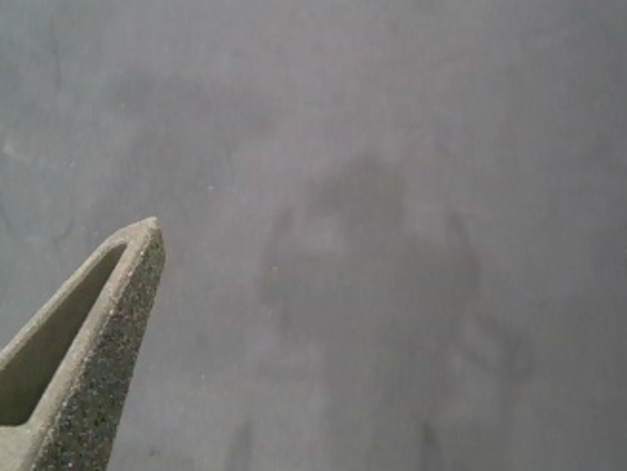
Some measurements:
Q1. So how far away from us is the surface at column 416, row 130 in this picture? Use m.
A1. 0.407 metres.

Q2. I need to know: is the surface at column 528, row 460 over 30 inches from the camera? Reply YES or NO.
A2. NO.

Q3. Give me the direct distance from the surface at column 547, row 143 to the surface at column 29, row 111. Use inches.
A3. 13.2 inches.

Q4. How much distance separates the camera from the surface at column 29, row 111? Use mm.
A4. 405 millimetres.

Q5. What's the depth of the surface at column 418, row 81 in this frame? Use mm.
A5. 420 millimetres.

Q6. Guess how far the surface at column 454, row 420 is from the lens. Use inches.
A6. 13.6 inches.

